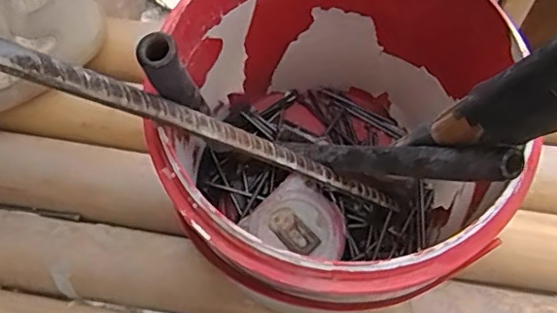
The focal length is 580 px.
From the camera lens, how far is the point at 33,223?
0.443m

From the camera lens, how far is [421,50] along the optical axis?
1.160ft

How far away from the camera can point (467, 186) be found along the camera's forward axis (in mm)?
363

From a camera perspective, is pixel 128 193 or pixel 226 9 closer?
pixel 226 9

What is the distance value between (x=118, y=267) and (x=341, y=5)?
0.248m

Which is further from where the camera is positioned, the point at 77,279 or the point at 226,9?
the point at 77,279

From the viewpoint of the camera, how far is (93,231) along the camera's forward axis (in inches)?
17.33

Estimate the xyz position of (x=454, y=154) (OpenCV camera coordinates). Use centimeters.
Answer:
(8.1, -0.1, 27.0)

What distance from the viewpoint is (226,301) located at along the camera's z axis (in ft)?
1.408

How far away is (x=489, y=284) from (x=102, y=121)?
0.331 meters

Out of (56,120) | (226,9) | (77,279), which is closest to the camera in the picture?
(226,9)

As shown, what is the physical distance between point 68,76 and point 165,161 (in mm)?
65

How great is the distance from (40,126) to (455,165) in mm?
345

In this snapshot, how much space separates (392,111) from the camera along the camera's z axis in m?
0.452

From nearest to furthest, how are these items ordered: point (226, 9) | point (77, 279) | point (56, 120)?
1. point (226, 9)
2. point (77, 279)
3. point (56, 120)

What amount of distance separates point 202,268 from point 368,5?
0.223 m

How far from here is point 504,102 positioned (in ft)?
0.735

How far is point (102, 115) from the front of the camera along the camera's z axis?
46.9 cm

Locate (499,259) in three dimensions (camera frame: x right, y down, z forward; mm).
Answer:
(165, 76, 442)

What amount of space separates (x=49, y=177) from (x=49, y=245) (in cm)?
5.7

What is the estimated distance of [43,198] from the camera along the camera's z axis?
454 mm

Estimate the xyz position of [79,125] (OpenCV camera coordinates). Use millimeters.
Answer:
(-164, -25, 472)
